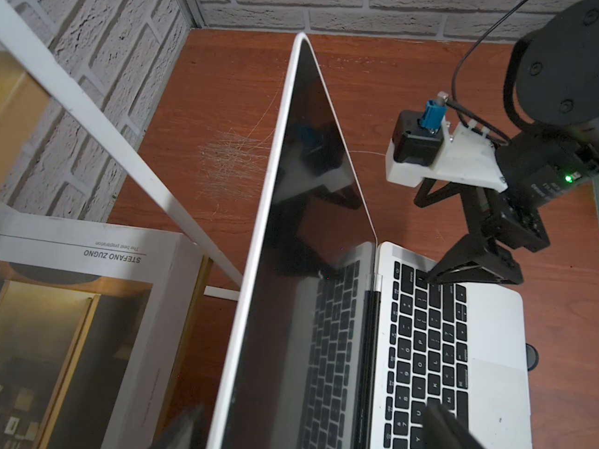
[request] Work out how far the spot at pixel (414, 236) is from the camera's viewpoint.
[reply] Maybe 0.422 metres.
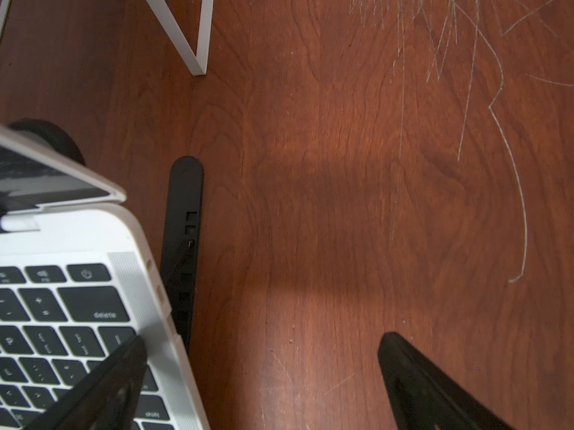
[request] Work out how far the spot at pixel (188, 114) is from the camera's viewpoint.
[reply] Maybe 0.223 metres.
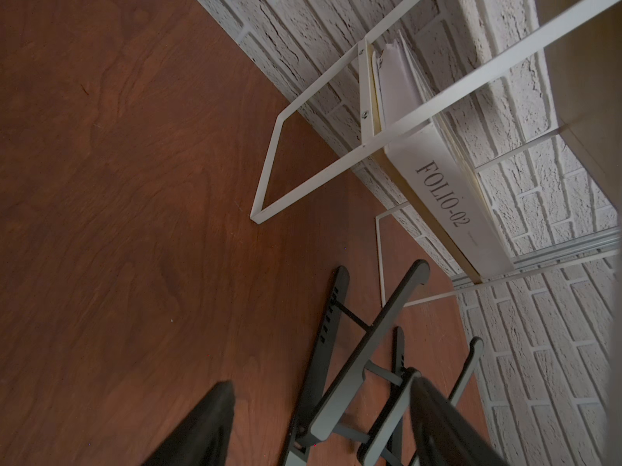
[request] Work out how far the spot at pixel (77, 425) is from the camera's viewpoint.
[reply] Maybe 0.155 metres.
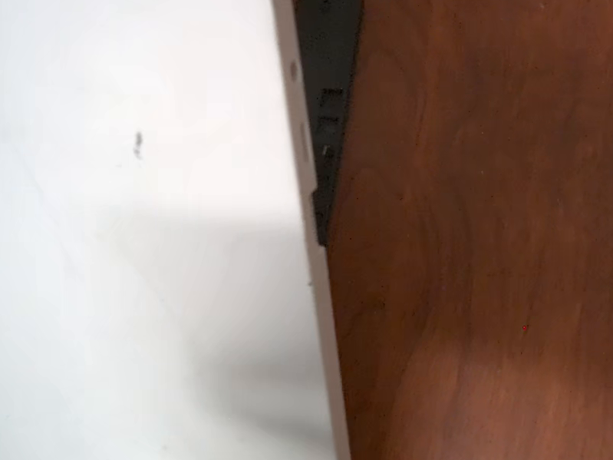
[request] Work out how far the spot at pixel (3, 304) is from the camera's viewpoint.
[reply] Maybe 0.153 metres.
